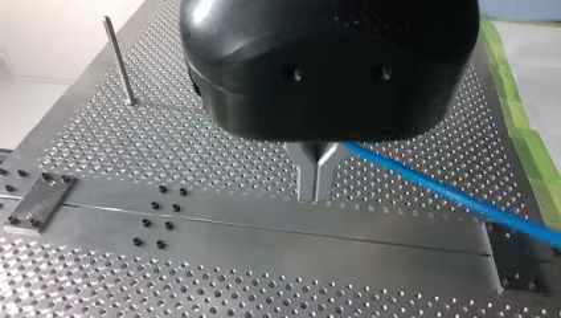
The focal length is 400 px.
Depth to pixel [102, 157], please. (Unit: cm) Measured from the camera, pixel [102, 157] is 62.0 cm away.
What distance is pixel [533, 89] from the camera at? (Unit: cm) Looking through the camera, pixel [533, 89] is about 78.0 cm away.
what depth is pixel [45, 231] at
(Unit: cm) The distance from the camera to pixel [45, 231] is 51.9 cm.
How much farther from the camera is pixel [193, 109] than pixel [381, 211]? (Unit: cm) The depth of pixel [193, 109] exceeds that of pixel [381, 211] by 15.2 cm.
From the camera, how far is pixel [335, 212]? (Unit: cm) The distance from the camera to pixel [335, 212] is 55.3 cm.
What is the distance between the camera and pixel [241, 159]? (Unit: cm) From the lens, pixel [241, 159] is about 62.2 cm away.
